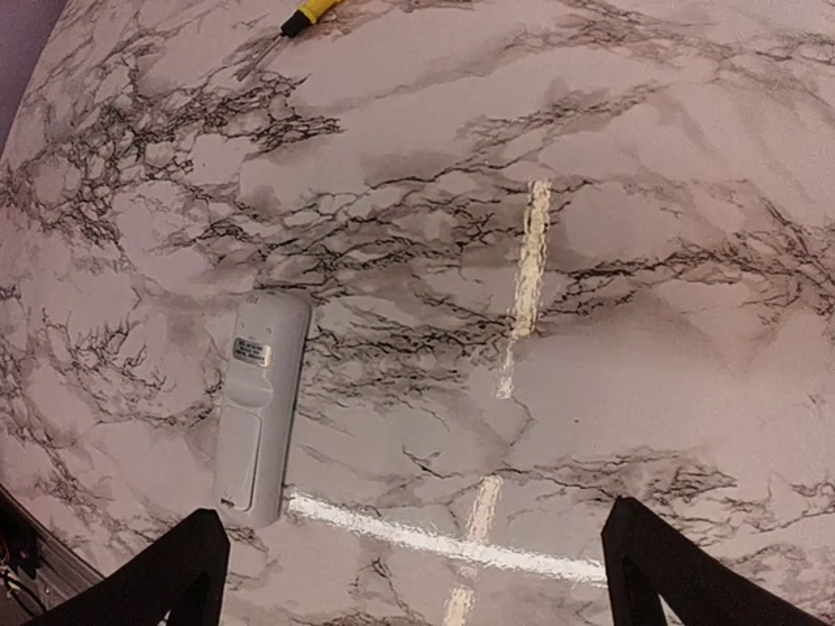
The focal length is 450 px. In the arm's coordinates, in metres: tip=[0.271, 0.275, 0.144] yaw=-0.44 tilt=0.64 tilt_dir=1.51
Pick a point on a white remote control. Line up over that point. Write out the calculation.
White remote control: at (274, 320)
Going straight down, the gripper lands at: (481, 440)
Gap right in the image ≈ -0.109 m
Gap up in the image ≈ 0.065 m
Image right, in the arm's axes = (cos(yaw), sin(yaw)) = (cos(-0.44), sin(-0.44)) = (0.905, -0.426)
Image up, in the arm's axes = (-sin(yaw), cos(yaw)) = (0.426, 0.905)
Move = gap right × image right + gap up × image up = -0.109 × (0.905, -0.426) + 0.065 × (0.426, 0.905) = (-0.071, 0.105) m
Target = tip + move = (0.271, 0.275) + (-0.071, 0.105) = (0.200, 0.380) m
Distance to move = √((-0.071)² + 0.105²) = 0.127 m
Lined up before moving (within 0.02 m)? 0.127 ≥ 0.02, so no
